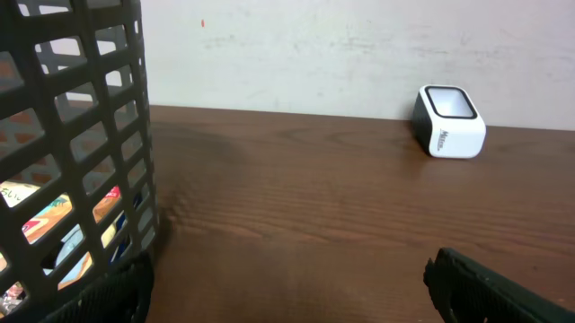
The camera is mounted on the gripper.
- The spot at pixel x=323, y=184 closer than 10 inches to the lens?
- No
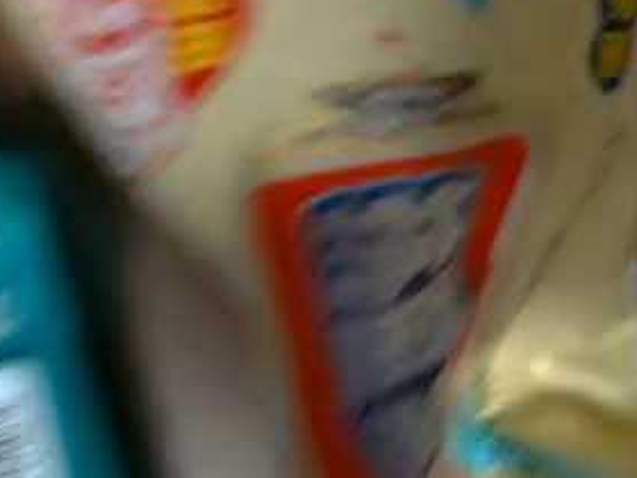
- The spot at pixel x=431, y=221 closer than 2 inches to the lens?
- No
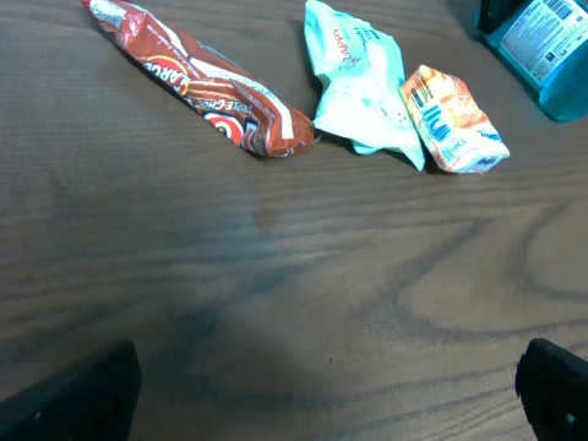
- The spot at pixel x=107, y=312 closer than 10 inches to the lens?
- Yes
